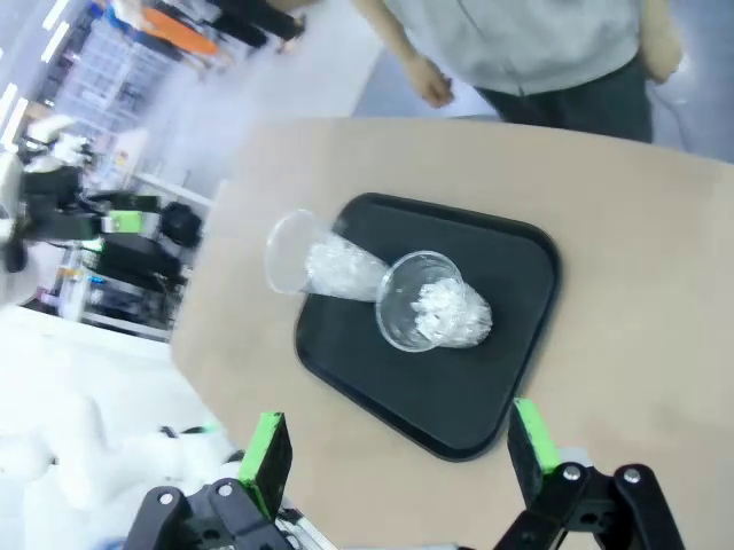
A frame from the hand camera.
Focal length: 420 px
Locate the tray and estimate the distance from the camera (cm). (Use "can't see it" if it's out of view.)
(516, 254), 42cm
